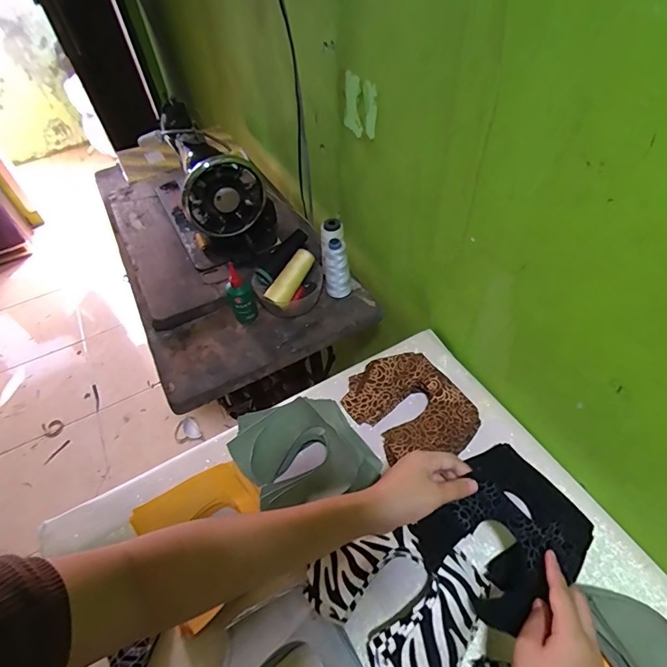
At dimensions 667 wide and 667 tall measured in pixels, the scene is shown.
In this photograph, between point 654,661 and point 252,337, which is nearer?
point 654,661

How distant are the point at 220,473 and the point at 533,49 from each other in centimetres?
56.0

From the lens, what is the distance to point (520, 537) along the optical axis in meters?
0.404

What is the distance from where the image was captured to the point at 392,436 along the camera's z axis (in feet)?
1.806

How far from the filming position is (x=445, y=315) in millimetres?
633

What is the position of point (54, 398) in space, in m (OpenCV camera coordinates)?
(-1.025, 0.238, 1.505)

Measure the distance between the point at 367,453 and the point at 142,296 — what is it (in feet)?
1.709

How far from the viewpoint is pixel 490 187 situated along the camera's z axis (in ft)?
1.470

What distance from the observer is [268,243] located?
83.0 cm

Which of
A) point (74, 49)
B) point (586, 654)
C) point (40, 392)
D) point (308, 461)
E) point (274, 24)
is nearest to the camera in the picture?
point (586, 654)

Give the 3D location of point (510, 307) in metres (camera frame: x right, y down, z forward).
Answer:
(0.216, -0.031, 0.499)

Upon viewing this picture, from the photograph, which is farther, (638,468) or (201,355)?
(201,355)

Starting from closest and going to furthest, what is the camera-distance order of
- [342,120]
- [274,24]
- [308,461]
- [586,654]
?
[586,654] < [308,461] < [342,120] < [274,24]

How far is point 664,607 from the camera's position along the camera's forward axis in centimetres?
41.8

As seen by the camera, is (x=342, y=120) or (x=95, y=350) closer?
(x=342, y=120)

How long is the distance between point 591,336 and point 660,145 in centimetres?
18.4

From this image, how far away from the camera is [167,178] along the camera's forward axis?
3.287 ft

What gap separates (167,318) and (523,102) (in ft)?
2.020

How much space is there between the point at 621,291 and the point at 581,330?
6.6 cm

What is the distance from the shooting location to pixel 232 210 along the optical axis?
70.3cm

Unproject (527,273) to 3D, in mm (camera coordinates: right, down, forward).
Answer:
(213, -65, 450)

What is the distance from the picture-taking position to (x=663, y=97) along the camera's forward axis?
0.277m

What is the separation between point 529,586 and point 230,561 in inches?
10.94
